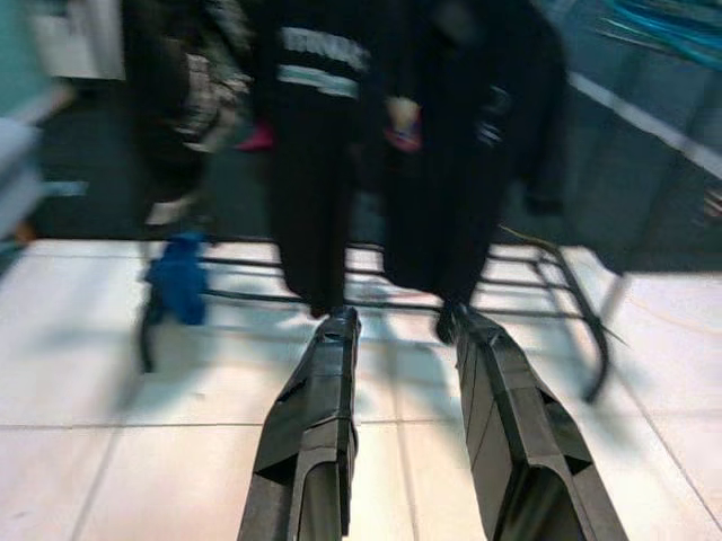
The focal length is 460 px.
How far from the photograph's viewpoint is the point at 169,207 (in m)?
0.709

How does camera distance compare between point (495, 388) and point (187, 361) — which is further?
point (187, 361)

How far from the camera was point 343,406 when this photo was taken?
73mm

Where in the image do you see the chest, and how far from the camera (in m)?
[322,62], 0.656 m

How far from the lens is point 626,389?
0.989m

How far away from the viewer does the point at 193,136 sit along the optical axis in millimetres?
635

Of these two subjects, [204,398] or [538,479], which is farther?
[204,398]

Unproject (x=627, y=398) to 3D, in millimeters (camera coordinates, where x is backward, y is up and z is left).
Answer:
(-969, -285, -570)

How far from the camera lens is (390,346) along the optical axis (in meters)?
1.029

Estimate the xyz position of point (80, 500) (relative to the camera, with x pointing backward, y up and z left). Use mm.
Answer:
(-746, -386, 458)

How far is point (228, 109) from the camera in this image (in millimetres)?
685

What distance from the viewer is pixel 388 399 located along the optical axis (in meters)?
0.919

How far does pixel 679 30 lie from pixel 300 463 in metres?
0.813

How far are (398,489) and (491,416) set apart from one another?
796 millimetres

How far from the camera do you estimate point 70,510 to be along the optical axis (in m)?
0.737

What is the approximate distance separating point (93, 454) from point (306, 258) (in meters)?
0.508

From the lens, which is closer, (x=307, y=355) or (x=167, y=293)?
(x=307, y=355)

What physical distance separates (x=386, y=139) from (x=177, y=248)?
0.547m
